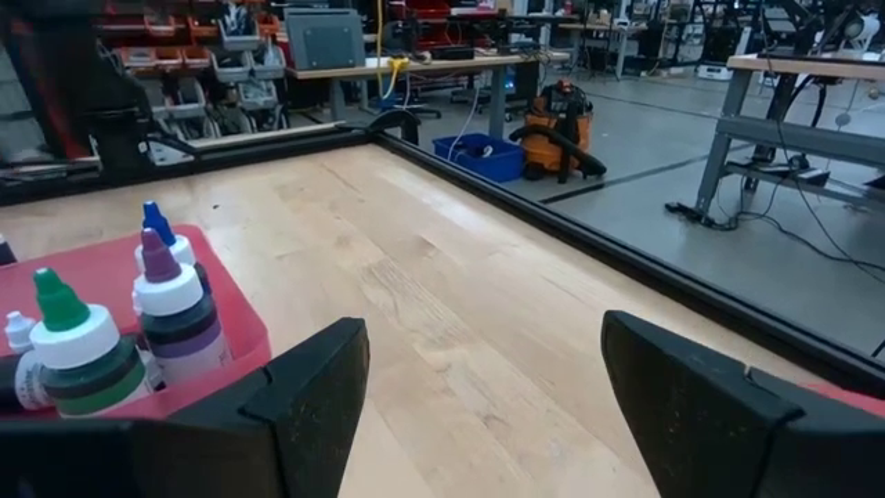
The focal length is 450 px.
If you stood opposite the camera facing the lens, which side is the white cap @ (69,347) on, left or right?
right
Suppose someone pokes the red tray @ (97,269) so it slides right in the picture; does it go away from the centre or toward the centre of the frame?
toward the centre
